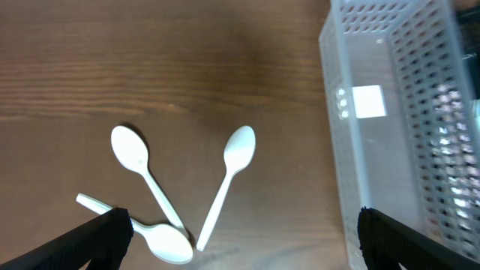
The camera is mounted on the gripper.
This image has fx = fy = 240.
Operator: How far are the gripper fingertips from the white handle at <214, 213> (centimetres)? Just the number.
Robot: 23.1
Operator: What forward distance along the approach axis separates the fingertips from the white plastic spoon at <238, 151> (centimetres)? Just the number.
Robot: 21.1
Operator: How far left/right must the TCP travel to sit in line with the white plastic spoon at <238, 151> (centimetres)?
Robot: 0.4 left
